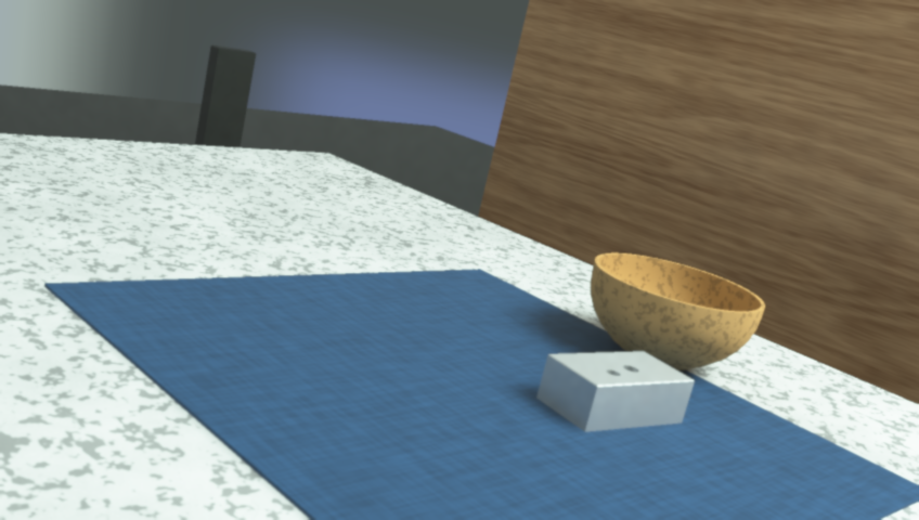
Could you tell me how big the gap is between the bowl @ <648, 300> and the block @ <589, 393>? Approximately 27 mm.
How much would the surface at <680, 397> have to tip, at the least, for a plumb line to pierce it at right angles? Approximately 90 degrees.
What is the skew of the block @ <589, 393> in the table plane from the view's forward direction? Approximately 52 degrees.
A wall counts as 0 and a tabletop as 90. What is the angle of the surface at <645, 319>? Approximately 12 degrees.
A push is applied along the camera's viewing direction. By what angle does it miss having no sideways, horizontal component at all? Approximately 76 degrees.
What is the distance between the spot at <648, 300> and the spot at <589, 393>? Approximately 102 mm.
